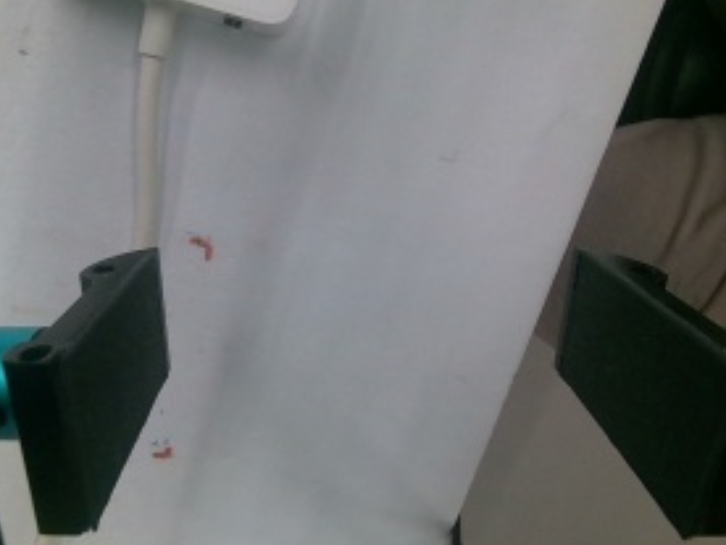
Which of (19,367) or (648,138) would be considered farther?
(648,138)

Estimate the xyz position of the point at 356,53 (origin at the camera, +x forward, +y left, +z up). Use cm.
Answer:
(21.2, 0.3, 8.1)

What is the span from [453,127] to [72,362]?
0.184 m

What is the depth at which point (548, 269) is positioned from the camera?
0.249 m

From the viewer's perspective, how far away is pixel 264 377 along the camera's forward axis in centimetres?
24.4

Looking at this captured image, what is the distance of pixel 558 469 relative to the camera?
1.061 meters

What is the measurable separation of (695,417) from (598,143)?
178 millimetres

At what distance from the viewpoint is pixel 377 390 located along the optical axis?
254mm

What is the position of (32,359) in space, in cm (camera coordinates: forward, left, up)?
(7.1, 4.4, -1.1)

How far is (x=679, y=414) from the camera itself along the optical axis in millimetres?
83

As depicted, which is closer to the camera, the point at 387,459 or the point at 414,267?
the point at 414,267

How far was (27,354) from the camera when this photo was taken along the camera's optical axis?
0.071 m

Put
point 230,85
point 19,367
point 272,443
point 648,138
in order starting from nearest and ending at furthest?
point 19,367 → point 230,85 → point 272,443 → point 648,138

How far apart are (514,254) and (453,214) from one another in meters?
0.032

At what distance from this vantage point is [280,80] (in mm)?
211

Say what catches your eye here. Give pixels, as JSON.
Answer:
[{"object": "white cord", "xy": [145, 148]}]

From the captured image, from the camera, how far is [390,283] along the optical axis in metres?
0.240

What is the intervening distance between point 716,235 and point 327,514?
0.963 ft
